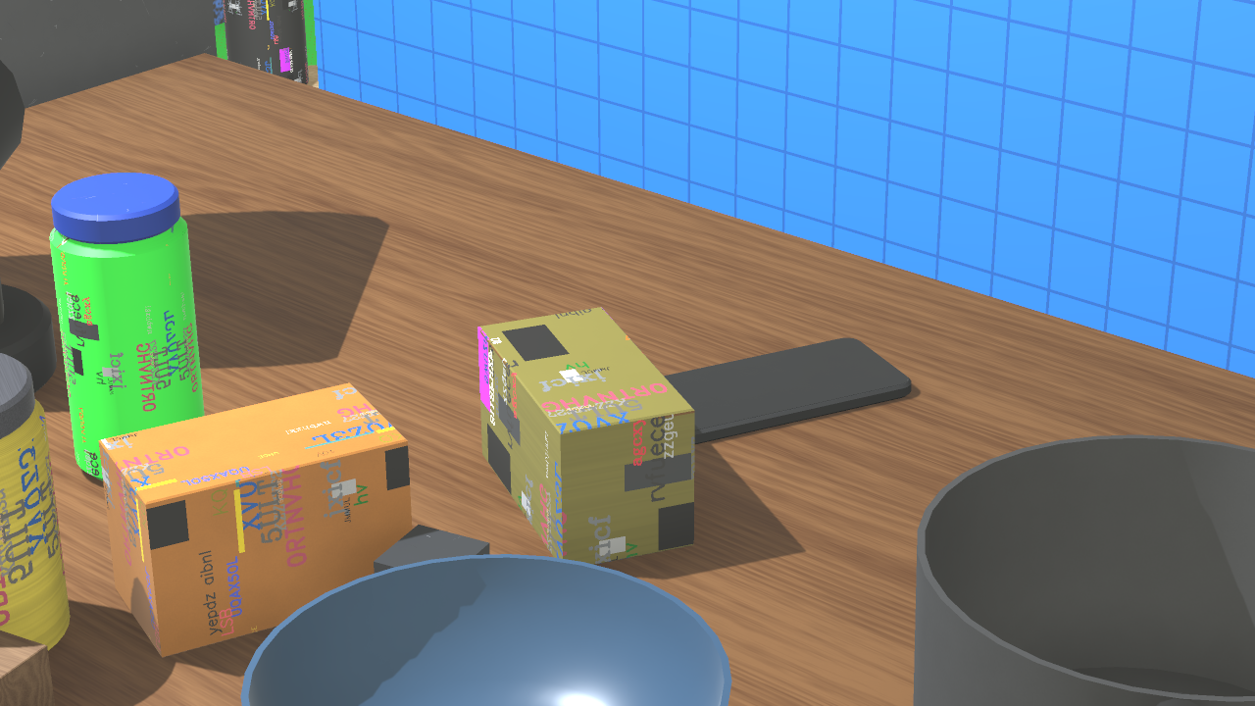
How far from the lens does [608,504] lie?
1.118 metres

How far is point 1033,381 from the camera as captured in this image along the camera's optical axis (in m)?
1.305

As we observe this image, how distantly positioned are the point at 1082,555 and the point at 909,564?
129mm

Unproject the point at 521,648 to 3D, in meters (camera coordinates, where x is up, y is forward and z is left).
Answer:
(-0.127, 1.020, 0.046)

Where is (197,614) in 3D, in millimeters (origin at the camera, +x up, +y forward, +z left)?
(-116, 1057, 191)

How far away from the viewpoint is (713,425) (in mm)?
1243

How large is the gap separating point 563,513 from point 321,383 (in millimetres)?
248

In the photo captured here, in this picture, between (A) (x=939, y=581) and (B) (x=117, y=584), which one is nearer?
(A) (x=939, y=581)

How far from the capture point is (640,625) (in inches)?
39.46

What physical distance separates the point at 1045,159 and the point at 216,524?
0.676m

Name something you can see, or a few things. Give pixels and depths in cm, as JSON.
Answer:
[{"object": "phone", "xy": [787, 387], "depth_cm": 128.2}]

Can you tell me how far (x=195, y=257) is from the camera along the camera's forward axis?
1.471 m

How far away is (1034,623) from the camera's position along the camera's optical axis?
40.24 inches

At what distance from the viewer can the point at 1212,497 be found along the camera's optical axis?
0.999m

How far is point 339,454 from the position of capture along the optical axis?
1.063 m

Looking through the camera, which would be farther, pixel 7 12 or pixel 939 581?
pixel 7 12

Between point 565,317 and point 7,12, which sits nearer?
point 565,317

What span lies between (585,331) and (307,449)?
183 mm
